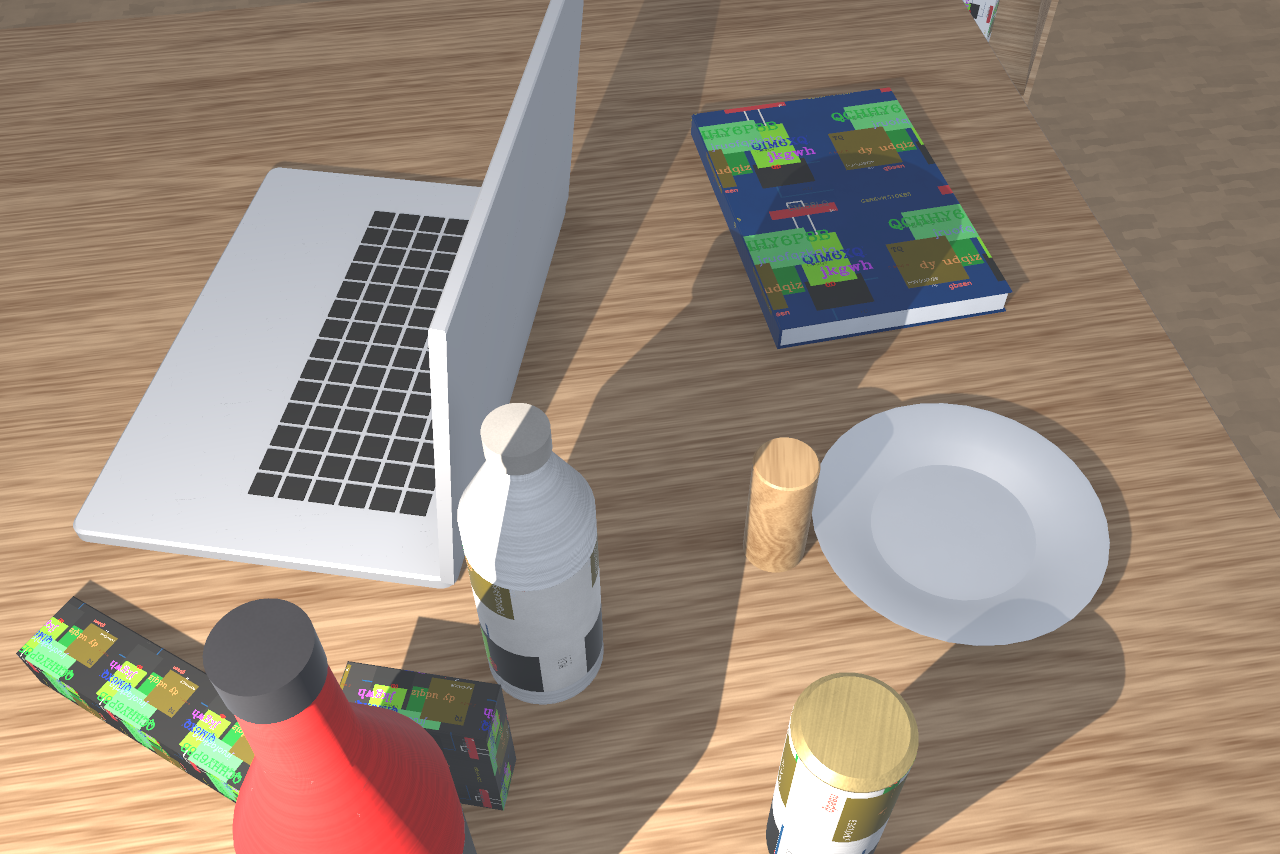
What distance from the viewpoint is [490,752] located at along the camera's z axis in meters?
0.541

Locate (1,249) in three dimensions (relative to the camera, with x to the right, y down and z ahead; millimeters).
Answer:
(-474, -132, 863)

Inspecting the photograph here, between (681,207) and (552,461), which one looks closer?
(552,461)

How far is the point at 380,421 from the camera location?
29.17 inches

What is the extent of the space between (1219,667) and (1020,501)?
141mm

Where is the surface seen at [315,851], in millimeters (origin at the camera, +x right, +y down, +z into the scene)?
(-103, 134, 369)

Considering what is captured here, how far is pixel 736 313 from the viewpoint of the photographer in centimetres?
81.9

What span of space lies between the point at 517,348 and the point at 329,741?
17.10 inches

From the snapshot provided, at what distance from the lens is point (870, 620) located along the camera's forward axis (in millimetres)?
664

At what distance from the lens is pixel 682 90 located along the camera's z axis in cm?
98.6

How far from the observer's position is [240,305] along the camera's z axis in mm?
809

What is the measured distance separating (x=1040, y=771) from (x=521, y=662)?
0.906 feet

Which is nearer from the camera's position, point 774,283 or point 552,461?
point 552,461

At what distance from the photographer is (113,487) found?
71.0 cm

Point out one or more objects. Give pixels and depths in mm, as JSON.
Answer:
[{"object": "plate", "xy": [960, 524], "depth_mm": 700}, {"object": "cylinder", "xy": [780, 503], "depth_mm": 629}]

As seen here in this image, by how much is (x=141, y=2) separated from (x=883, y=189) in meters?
2.099

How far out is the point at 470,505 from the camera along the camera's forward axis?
53.0 cm

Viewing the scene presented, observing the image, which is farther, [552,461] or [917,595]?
[917,595]
